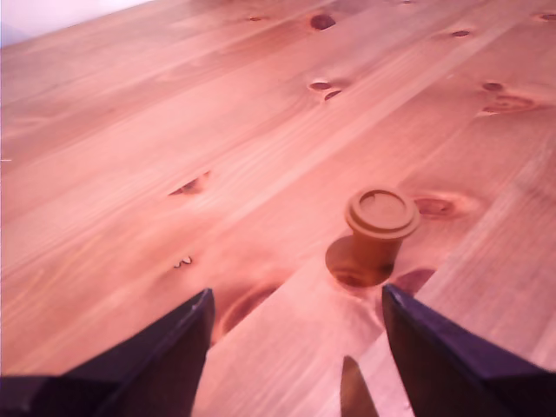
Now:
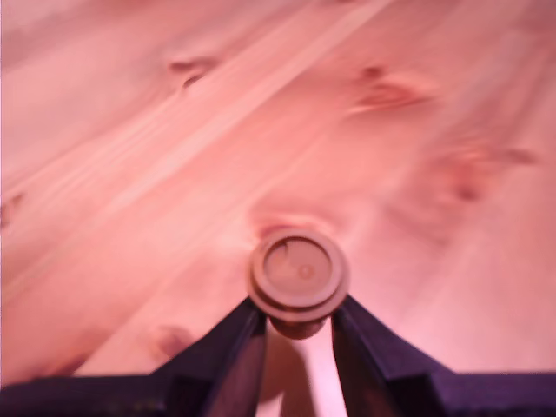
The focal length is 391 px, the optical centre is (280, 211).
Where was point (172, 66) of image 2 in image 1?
[313, 86]
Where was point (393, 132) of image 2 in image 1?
[522, 131]
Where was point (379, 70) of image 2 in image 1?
[499, 85]
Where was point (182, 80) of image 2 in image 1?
[323, 95]
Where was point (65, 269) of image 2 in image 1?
[251, 223]
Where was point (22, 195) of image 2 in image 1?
[210, 171]
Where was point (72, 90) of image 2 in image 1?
[237, 103]
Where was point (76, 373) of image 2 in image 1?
[271, 294]
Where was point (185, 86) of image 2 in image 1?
[326, 99]
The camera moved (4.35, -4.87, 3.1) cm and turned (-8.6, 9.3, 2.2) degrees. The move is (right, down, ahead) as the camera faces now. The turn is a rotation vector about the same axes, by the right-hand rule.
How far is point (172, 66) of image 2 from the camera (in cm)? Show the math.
Same point in image 1: (313, 86)
Lens distortion: small
Without the rotation = (313, 86) rotated by (8.6, -9.3, -2.2) degrees = (243, 17)
Shift in x = 243 - 172 = 71 px
Pixels from centre = 243 - 280 = -37 px
Depth = (focal length · move right - pixels from centre · move ahead) / shift = (391 · 4.35 - (-37) · 3.1) / 71 = (1700.85 - (-114.7)) / 71 = 1815.55 / 71 = 25.6 cm
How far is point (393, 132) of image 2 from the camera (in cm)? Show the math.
Same point in image 1: (522, 131)
Lens distortion: small
Without the rotation = (522, 131) rotated by (8.6, -9.3, -2.2) degrees = (445, 69)
Shift in y = 69 - 132 = -63 px
Pixels from centre = 69 - 211 = -142 px
Depth = (focal length · move down - pixels from centre · move ahead) / shift = (391 · (-4.87) - (-142) · 3.1) / (-63) = (-1904.17 - (-440.2)) / (-63) = -1463.97 / (-63) = 23.2 cm
